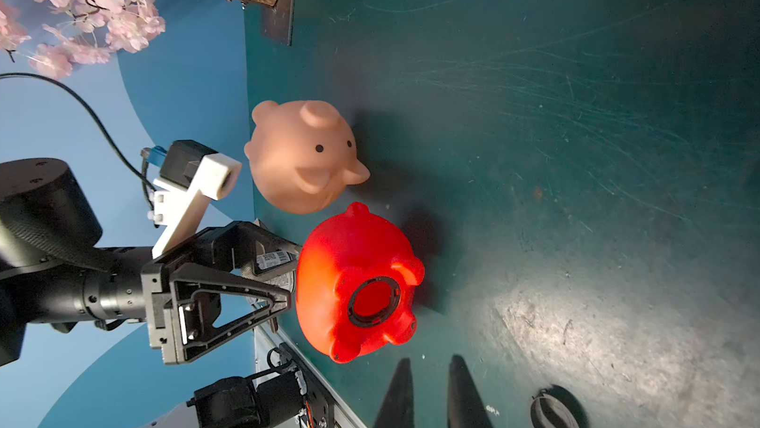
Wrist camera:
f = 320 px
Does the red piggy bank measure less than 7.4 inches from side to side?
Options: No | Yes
Yes
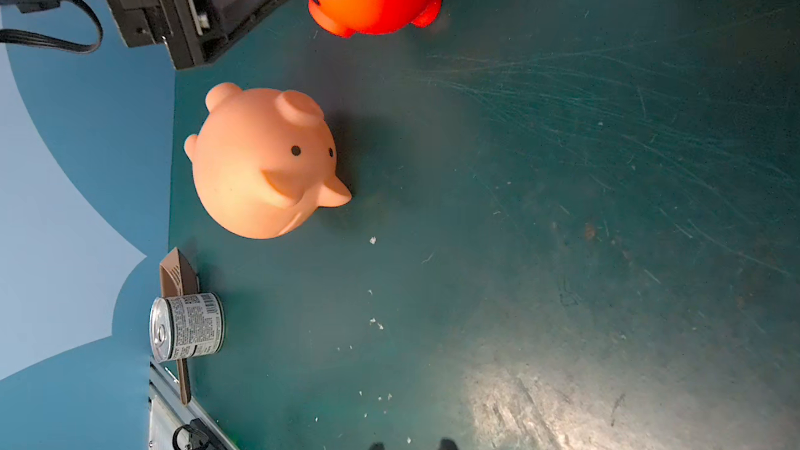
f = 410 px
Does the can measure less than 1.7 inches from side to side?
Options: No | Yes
No
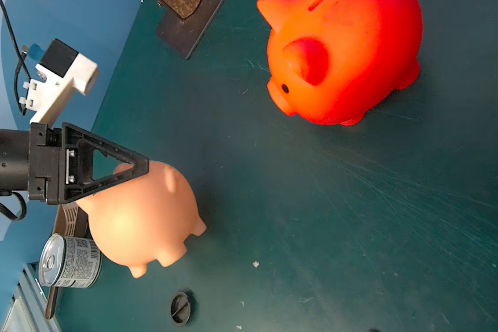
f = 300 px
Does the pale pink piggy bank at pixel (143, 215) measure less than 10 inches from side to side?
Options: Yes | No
Yes
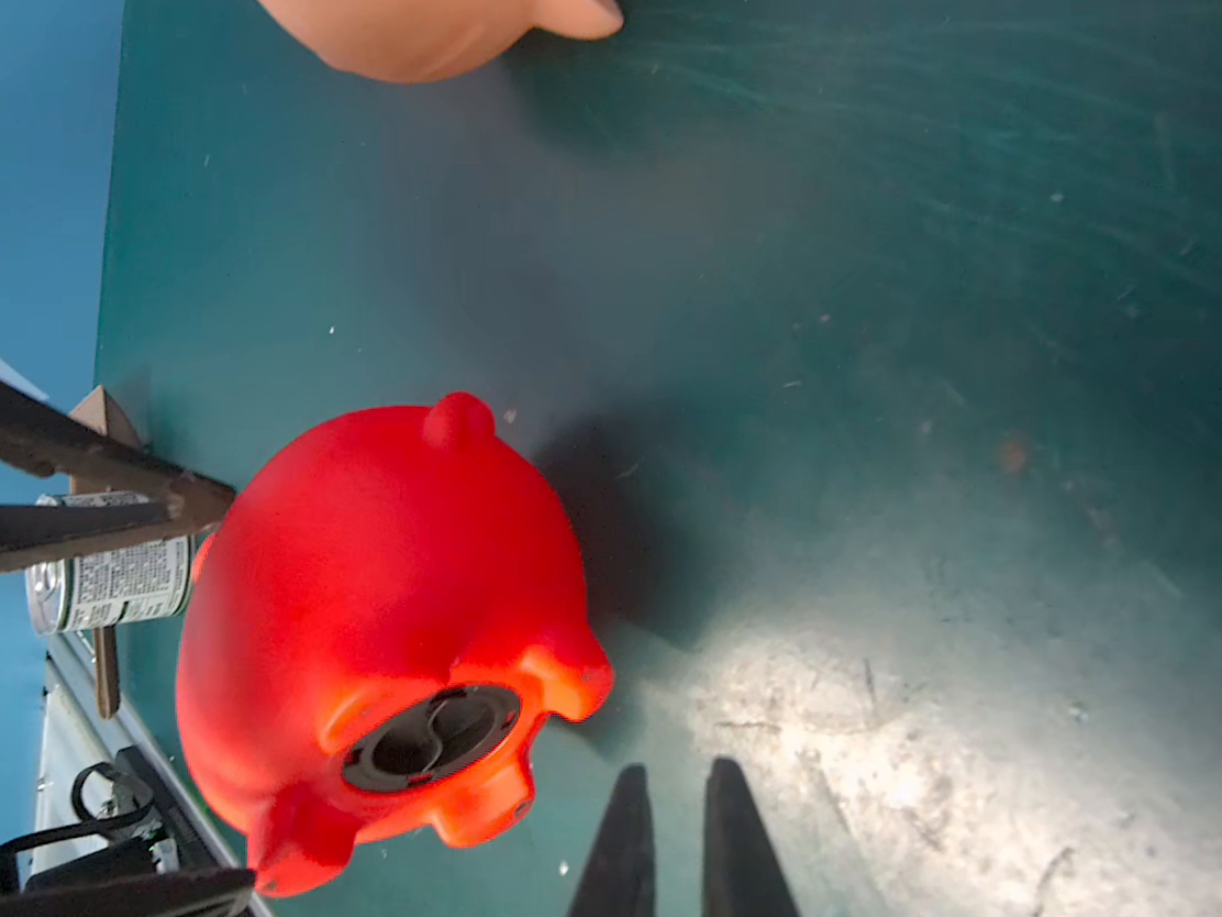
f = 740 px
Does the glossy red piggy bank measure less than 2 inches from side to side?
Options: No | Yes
No
